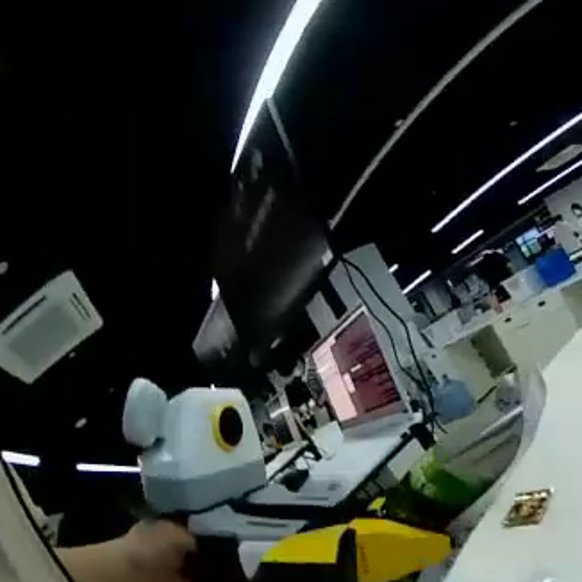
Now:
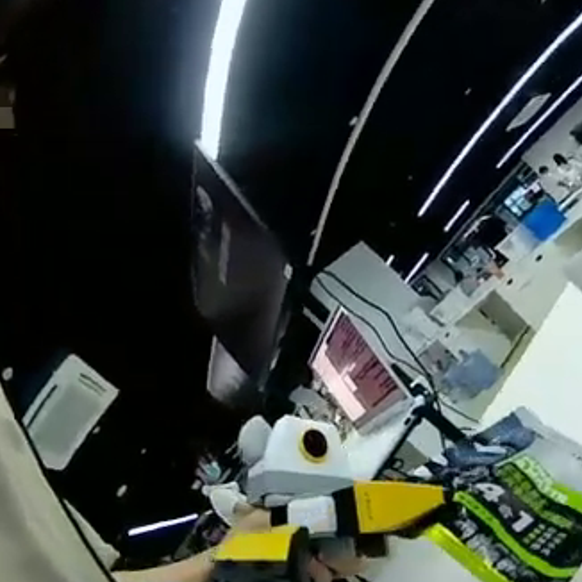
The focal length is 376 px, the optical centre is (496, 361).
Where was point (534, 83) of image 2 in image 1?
[576, 131]
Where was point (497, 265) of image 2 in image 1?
[497, 299]
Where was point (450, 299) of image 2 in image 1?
[444, 322]
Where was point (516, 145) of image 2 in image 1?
[542, 187]
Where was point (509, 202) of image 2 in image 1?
[520, 241]
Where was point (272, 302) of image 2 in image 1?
[294, 282]
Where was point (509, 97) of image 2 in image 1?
[549, 139]
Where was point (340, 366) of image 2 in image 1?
[342, 364]
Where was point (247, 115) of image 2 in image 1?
[301, 88]
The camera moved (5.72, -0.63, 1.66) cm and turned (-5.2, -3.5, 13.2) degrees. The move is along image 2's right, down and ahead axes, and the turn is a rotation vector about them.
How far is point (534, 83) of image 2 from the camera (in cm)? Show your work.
In image 1: (576, 131)
Lens distortion: too large to triangulate
Depth by eye ≈ 419.8 cm
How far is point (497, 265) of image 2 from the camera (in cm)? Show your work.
In image 1: (497, 299)
Lens distortion: small
Without the rotation = (497, 299) rotated by (5.2, 3.5, -13.2) degrees = (502, 262)
Shift in x = 502 − 497 = 5 px, too small to triangulate
Depth by eye ≈ 366.0 cm
